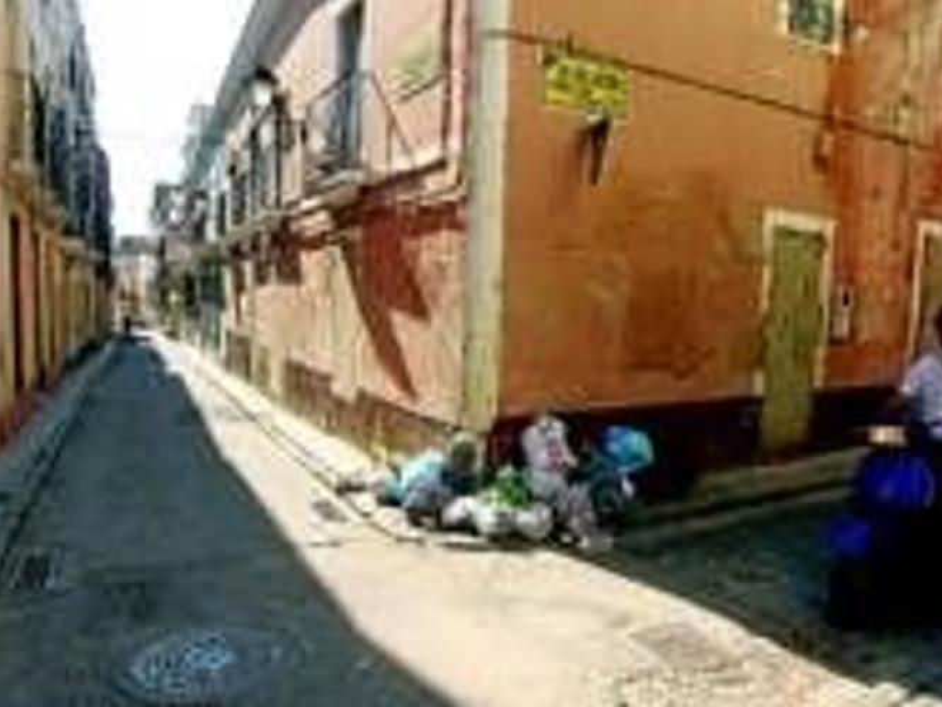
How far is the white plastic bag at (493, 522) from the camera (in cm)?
828.1
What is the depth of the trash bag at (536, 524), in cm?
830.5
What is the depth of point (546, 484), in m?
8.633
